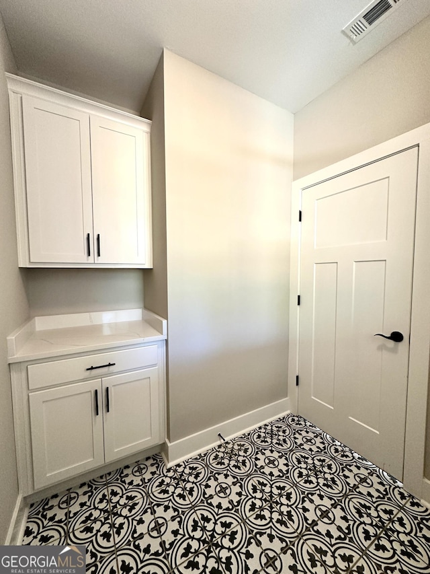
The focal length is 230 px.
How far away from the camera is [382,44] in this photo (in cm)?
146

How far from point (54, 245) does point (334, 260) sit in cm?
207

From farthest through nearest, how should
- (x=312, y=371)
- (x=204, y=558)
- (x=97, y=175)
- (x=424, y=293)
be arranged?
(x=312, y=371)
(x=97, y=175)
(x=424, y=293)
(x=204, y=558)

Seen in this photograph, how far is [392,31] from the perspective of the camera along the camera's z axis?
139 cm

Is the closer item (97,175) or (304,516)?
(304,516)

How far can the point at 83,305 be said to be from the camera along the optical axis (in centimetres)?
195

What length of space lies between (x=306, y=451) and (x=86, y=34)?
127 inches

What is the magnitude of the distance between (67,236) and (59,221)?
104mm

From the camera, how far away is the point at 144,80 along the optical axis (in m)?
1.77

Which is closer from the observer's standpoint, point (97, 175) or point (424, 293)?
point (424, 293)

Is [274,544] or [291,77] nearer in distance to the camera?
[274,544]

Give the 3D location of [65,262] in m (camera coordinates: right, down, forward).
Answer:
(-1.03, -0.17, 1.56)

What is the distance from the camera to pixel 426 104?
1.32 m

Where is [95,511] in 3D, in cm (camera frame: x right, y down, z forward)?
(-69, 129, 130)

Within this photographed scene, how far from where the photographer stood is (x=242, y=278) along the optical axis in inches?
75.2

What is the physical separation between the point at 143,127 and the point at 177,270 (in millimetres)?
1158

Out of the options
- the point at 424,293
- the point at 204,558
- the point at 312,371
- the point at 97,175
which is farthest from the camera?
the point at 312,371

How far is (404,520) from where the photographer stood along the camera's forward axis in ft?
4.11

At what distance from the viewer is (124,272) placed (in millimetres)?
2109

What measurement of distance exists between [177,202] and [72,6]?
1146 millimetres

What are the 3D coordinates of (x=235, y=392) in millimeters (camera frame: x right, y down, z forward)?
(176, 905, 1940)

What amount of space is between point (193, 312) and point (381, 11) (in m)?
2.10

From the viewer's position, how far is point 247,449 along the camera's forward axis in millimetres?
1762
